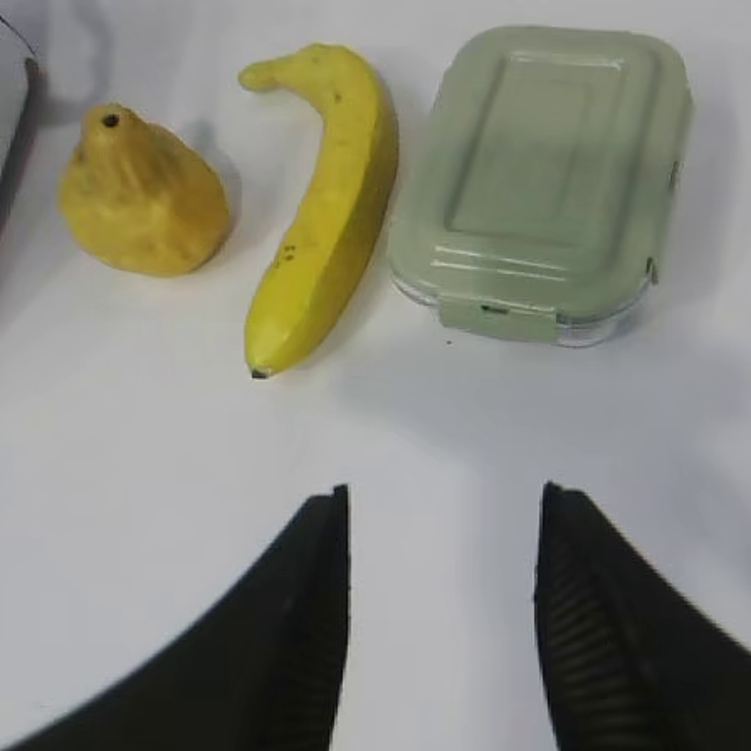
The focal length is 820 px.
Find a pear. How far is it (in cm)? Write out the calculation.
Pixel: (143, 200)
Edge pixels: (113, 265), (177, 134)
Size in pixels = sqrt((177 - 113)^2 + (265 - 134)^2) = 146 px
Physical size: about 6.6 cm
Depth = focal length * physical size / size in pixels = 820 * 6.6 / 146 = 37.1 cm
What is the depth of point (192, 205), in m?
0.370
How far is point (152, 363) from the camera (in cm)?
38.3
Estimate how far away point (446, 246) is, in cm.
31.3
